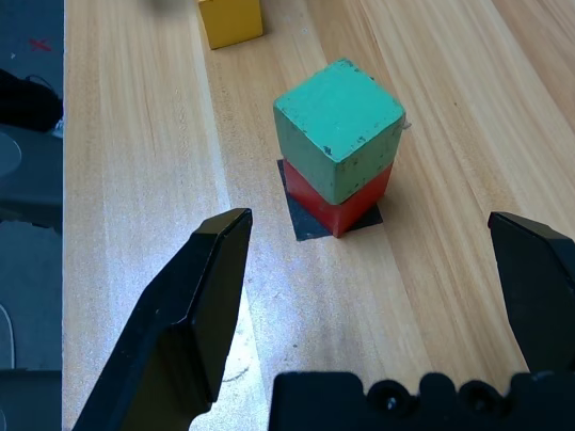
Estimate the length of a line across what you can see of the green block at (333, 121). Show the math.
Real size ≈ 5.6 cm
Endpoints: (298, 84), (381, 171)
Size in pixels = √((381 − 298)² + (171 − 84)²) = 120 px
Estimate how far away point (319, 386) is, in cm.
6.1
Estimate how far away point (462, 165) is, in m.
0.251
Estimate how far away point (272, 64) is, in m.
0.286
